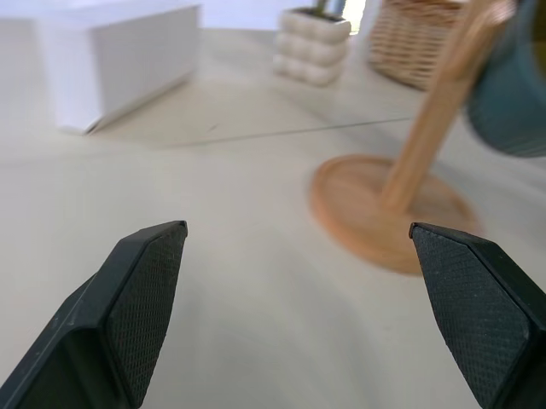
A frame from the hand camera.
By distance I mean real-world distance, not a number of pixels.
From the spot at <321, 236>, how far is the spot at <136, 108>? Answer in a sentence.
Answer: distance from the spot at <321, 236> to the spot at <136, 108> is roughly 8.1 inches
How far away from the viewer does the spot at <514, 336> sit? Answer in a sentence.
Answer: Seen from the camera, the spot at <514, 336> lies at a depth of 2.4 inches.
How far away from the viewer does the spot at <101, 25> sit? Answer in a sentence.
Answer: The range from the camera to the spot at <101, 25> is 8.9 inches.
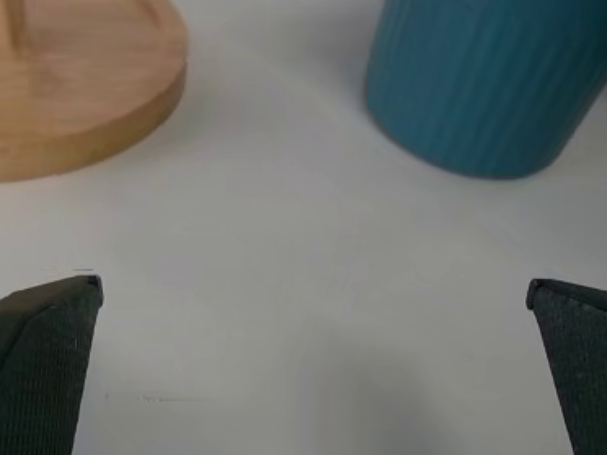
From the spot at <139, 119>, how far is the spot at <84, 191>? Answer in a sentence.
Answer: distance from the spot at <139, 119> to the spot at <84, 191> is roughly 1.1 inches
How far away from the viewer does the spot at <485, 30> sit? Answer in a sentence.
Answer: Seen from the camera, the spot at <485, 30> lies at a depth of 7.1 inches.
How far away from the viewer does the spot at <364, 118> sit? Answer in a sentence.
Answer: The range from the camera to the spot at <364, 118> is 9.0 inches.
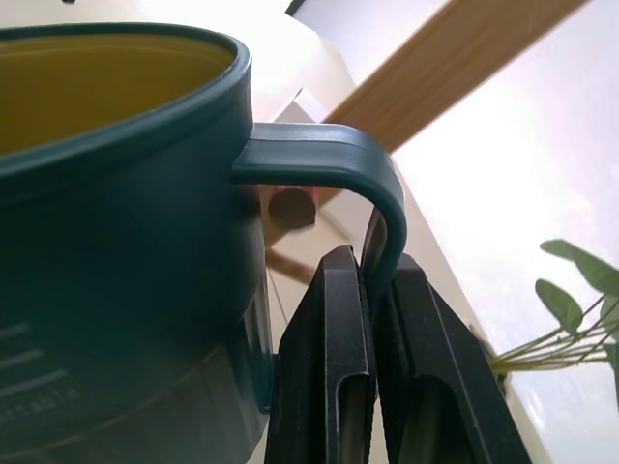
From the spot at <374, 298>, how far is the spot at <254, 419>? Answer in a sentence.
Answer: distance from the spot at <374, 298> to the spot at <254, 419> is roughly 2.3 inches
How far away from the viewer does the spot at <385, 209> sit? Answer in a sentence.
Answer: Seen from the camera, the spot at <385, 209> lies at a depth of 2.5 inches.
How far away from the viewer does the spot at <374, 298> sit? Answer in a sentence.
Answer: The range from the camera to the spot at <374, 298> is 2.9 inches.
